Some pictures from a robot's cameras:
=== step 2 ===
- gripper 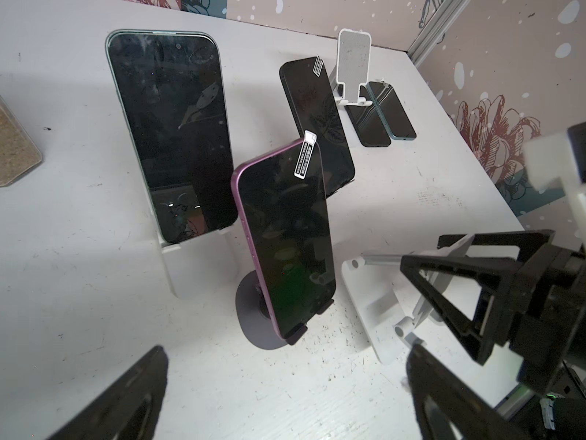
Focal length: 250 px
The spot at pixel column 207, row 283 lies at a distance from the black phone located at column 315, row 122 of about 20.9 cm.
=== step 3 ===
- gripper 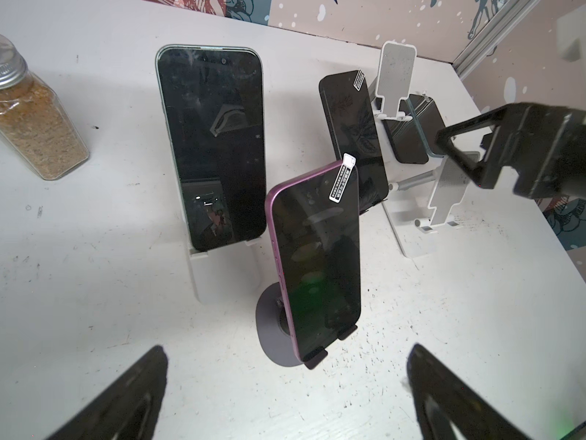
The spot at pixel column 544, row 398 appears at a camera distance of 34.8 cm.
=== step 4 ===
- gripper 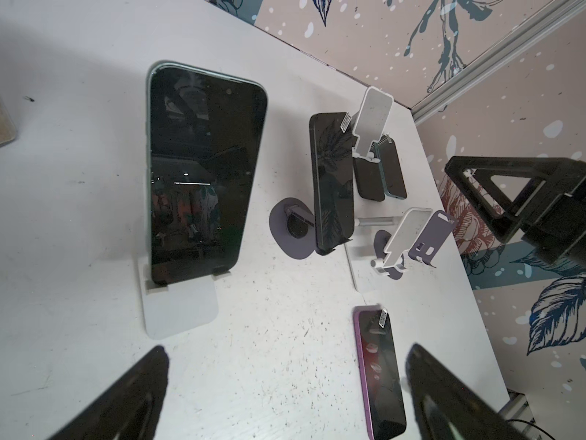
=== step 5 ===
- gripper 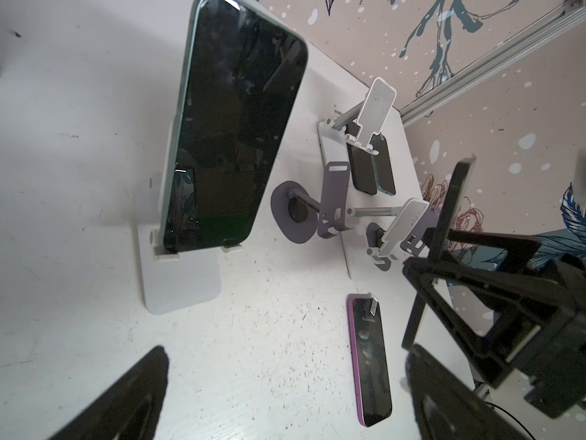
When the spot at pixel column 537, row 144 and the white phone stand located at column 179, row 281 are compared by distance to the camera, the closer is the white phone stand located at column 179, row 281.
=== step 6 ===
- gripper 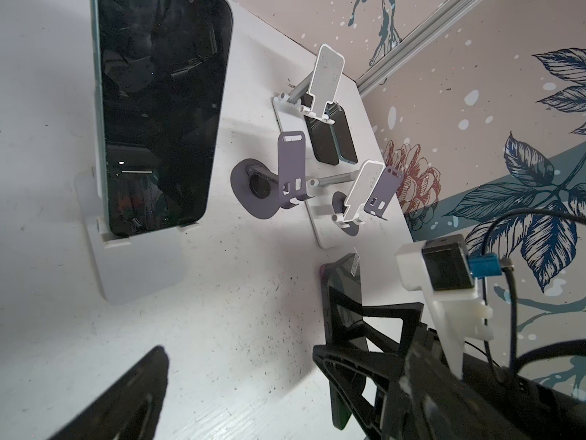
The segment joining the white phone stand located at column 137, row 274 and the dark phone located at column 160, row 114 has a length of 13.5 cm.
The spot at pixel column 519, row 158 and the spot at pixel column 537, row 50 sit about 21.5 cm from each other.
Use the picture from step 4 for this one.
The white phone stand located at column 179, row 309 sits 23.4 cm from the camera.
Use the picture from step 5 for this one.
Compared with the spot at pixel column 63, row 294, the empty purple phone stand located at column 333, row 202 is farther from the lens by 12.3 cm.
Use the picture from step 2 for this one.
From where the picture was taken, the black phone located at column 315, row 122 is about 28.9 cm away.
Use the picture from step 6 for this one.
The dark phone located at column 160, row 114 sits 14.4 cm from the camera.
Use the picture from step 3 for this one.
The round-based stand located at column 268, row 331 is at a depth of 26.4 cm.
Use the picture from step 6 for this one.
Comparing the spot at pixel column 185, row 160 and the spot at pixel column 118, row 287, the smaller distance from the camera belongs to the spot at pixel column 185, row 160.
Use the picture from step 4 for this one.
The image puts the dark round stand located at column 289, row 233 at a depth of 34.9 cm.
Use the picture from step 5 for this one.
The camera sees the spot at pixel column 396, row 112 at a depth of 75.5 cm.
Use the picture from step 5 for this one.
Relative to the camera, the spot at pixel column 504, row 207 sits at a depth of 62.1 cm.
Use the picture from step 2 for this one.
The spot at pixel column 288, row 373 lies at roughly 26.0 cm from the camera.
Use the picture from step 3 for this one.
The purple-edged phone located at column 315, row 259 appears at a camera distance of 17.5 cm.
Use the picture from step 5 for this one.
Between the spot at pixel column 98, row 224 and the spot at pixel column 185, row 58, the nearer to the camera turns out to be the spot at pixel column 185, row 58.
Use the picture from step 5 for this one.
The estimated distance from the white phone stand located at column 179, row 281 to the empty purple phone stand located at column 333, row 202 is 18.1 cm.
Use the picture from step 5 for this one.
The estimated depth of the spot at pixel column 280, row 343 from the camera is 27.7 cm.
